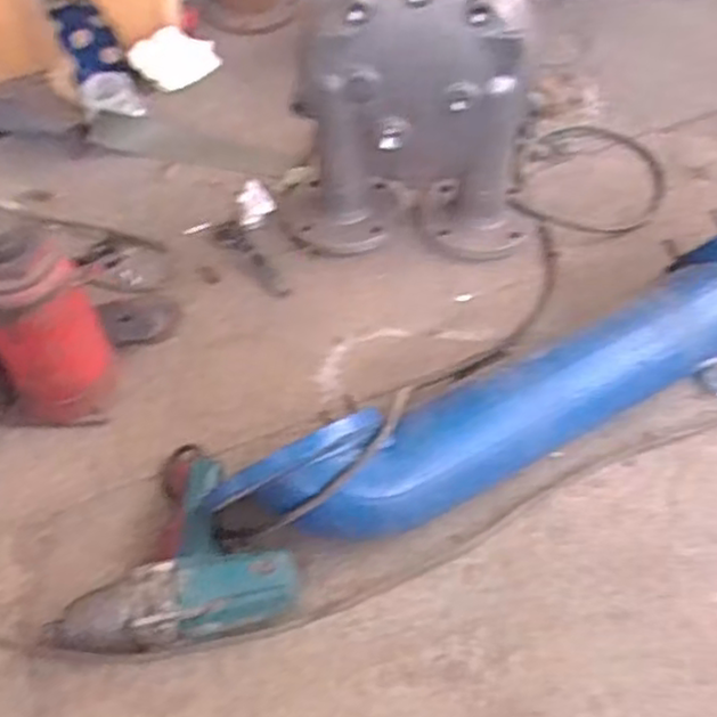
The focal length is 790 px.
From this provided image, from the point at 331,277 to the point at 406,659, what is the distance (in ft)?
1.819

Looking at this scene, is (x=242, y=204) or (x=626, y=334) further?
(x=242, y=204)

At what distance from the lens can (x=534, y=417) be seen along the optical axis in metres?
0.836

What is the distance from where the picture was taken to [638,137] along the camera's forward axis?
138.0cm

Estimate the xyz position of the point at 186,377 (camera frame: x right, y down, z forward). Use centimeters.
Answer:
(-22.5, 2.6, 103.6)

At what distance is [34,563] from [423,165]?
69.8 centimetres

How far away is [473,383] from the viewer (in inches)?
34.02

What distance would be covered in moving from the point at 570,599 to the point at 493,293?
17.58 inches

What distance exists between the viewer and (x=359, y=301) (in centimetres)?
110.4

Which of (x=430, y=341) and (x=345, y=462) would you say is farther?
(x=430, y=341)

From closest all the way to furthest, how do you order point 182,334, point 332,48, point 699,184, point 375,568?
1. point 375,568
2. point 332,48
3. point 182,334
4. point 699,184

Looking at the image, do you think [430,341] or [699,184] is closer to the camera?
[430,341]

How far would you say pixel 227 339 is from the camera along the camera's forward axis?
3.547 feet

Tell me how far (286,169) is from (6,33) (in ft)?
1.806

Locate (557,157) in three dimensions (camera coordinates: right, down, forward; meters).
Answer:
(0.317, -0.316, 1.294)

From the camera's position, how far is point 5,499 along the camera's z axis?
35.90 inches

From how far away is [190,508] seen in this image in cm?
83.3

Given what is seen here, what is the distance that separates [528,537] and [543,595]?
0.228ft

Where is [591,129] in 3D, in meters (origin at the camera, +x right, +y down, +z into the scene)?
(0.375, -0.367, 1.318)

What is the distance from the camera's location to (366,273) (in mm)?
1140

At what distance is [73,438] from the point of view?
977 mm

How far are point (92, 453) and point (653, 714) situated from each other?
68.3cm

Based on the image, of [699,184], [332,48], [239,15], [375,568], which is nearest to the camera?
[375,568]
